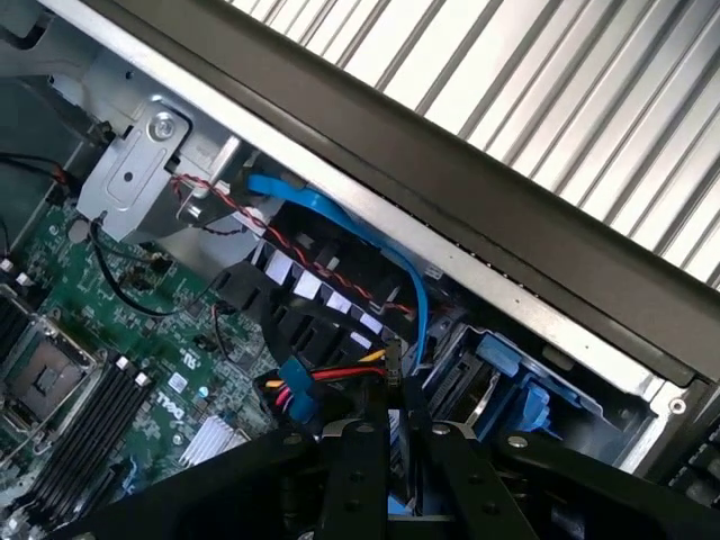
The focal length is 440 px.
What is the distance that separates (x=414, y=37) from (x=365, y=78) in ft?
0.170

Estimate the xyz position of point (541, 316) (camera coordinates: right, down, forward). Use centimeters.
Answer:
(6.5, 1.5, 15.7)

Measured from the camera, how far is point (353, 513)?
2.88 inches

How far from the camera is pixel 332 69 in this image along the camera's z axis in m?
0.184

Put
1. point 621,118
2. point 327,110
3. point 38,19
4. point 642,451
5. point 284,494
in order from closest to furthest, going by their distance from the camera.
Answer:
point 284,494, point 642,451, point 327,110, point 38,19, point 621,118

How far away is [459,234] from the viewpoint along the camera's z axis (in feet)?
0.541

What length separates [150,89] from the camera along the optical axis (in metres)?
0.277

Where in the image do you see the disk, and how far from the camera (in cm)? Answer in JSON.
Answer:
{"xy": [527, 407], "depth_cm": 18.7}

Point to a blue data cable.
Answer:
(336, 218)

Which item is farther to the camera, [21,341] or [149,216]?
[21,341]

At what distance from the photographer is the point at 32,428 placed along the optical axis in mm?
360

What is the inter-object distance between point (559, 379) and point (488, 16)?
1.014 feet

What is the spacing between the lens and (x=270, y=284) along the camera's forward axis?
0.256 meters

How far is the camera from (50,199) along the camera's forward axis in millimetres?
371

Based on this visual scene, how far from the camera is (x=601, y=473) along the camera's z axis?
0.090 meters

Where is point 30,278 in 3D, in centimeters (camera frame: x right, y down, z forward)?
(-28.3, 0.3, 37.7)

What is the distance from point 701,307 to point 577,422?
78 millimetres

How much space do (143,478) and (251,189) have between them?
0.857 feet

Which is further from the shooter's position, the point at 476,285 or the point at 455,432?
the point at 476,285
